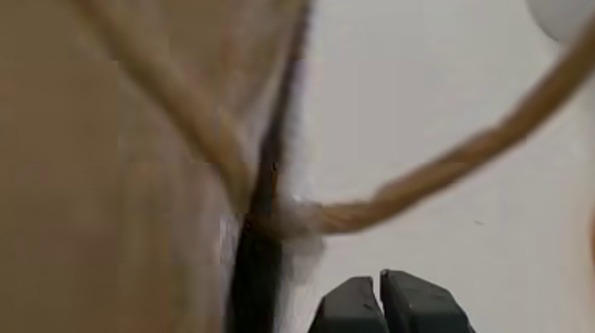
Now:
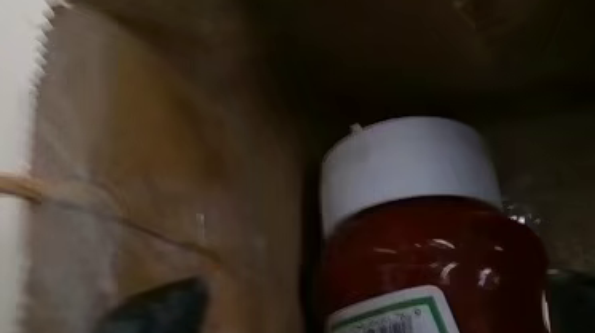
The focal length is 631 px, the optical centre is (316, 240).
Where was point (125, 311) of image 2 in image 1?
on the gripper
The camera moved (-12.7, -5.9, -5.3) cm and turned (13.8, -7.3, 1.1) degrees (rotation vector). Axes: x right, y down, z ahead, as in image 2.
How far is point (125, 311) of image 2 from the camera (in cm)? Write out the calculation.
Same point in image 1: it moves with the camera, so can't triangulate
Depth ≈ 8.0 cm
